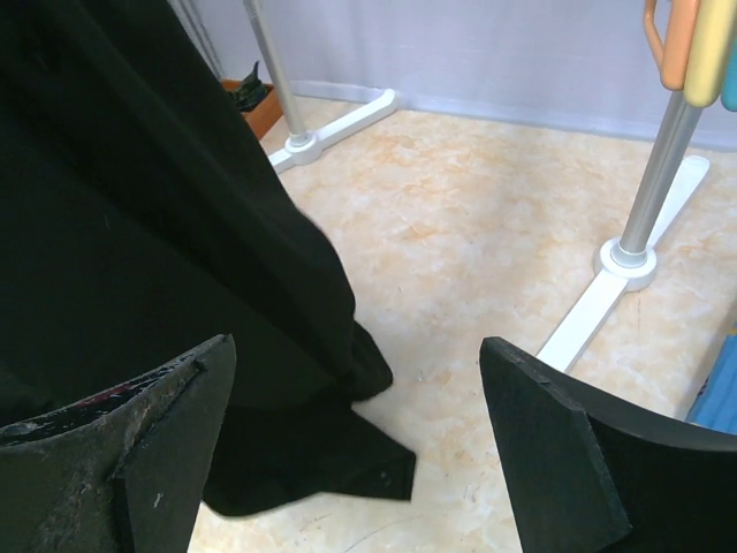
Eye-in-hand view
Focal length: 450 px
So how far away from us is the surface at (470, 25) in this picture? 65.2 cm
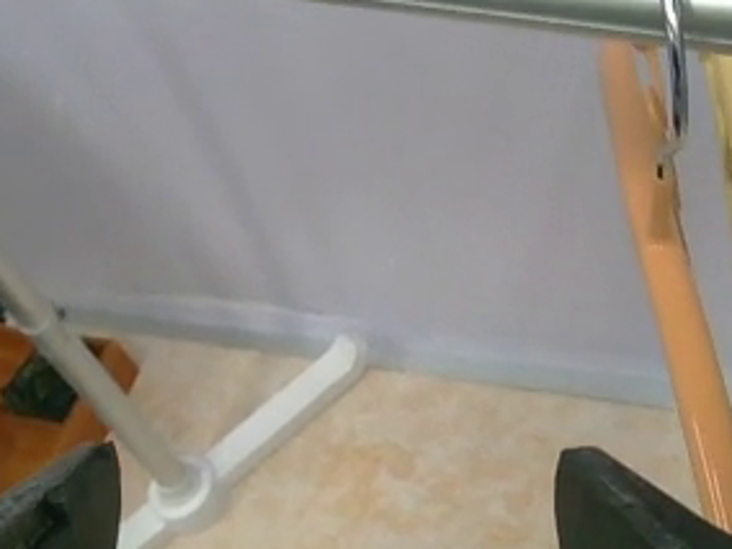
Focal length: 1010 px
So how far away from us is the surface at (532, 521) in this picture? 71.4 cm
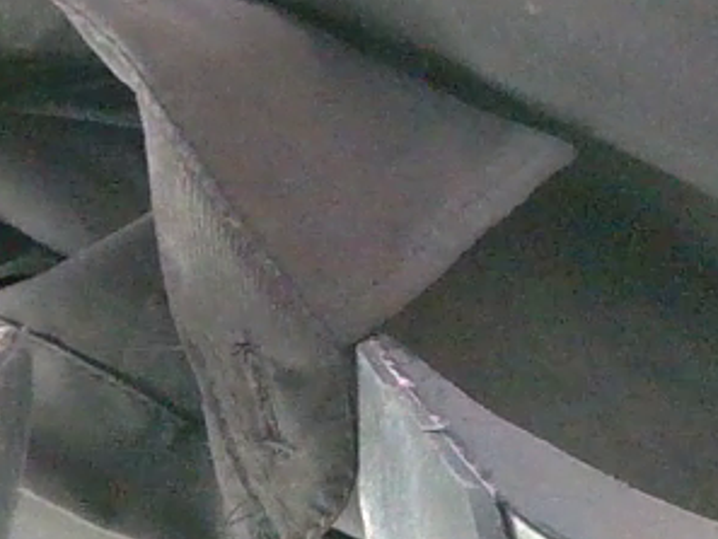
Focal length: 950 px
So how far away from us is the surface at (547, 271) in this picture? 18.4 cm
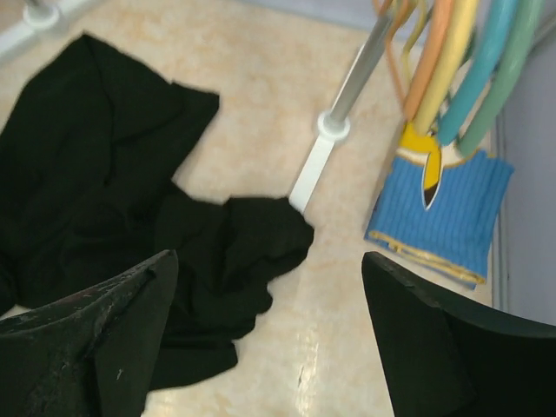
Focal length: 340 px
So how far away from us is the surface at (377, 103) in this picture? 60.4 cm
